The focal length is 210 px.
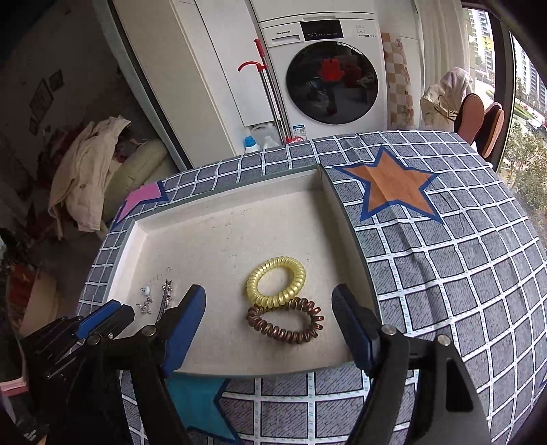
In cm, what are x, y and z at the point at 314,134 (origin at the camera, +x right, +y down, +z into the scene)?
(27.3, -57.8, 110.8)

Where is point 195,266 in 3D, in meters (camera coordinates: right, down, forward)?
(-0.085, 0.038, 0.234)

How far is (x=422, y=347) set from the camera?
0.059 meters

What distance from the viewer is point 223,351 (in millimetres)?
163

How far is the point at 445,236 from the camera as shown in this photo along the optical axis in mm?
166

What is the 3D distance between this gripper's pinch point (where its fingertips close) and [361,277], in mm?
77

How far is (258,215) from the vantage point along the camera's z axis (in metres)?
0.256

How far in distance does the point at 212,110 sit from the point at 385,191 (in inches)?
33.34

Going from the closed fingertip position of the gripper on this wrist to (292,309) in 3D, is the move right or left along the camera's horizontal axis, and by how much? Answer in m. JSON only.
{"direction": "right", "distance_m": 0.020}

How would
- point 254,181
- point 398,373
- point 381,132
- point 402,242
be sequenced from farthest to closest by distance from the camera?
point 381,132, point 254,181, point 402,242, point 398,373

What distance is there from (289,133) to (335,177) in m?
0.947

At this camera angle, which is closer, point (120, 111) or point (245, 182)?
point (245, 182)

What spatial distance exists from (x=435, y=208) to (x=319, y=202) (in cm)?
14.7

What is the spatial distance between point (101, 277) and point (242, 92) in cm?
112.8

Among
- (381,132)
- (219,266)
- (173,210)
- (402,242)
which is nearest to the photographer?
(402,242)

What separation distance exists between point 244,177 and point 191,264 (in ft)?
0.534

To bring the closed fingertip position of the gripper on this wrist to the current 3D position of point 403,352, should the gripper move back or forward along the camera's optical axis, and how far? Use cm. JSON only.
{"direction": "back", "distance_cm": 7.3}

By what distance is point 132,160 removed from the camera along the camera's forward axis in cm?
80.7

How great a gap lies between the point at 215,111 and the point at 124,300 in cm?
85.3

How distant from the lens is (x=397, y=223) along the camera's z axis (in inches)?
7.69

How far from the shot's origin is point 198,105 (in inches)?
30.51

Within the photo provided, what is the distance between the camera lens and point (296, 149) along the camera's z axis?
33.0cm

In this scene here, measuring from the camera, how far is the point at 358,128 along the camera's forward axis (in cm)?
103.2

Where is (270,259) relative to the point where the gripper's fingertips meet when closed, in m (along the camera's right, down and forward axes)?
(0.002, -0.012, 0.072)

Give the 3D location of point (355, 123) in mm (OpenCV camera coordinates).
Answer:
(501, -631, 1011)

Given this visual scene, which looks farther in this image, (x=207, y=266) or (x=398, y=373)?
(x=207, y=266)
